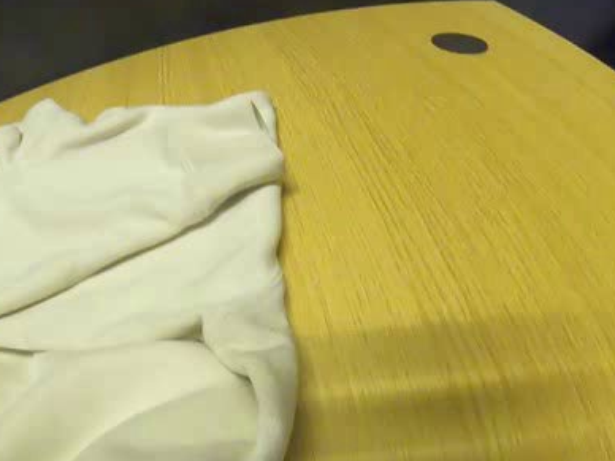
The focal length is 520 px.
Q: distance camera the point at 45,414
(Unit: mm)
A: 191 mm
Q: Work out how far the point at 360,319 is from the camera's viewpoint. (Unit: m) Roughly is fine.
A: 0.25 m
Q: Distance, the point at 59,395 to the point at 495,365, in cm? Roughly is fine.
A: 20 cm
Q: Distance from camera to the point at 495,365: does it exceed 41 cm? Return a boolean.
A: false
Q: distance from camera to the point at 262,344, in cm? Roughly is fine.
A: 22 cm
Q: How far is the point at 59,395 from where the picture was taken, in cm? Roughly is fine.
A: 20 cm
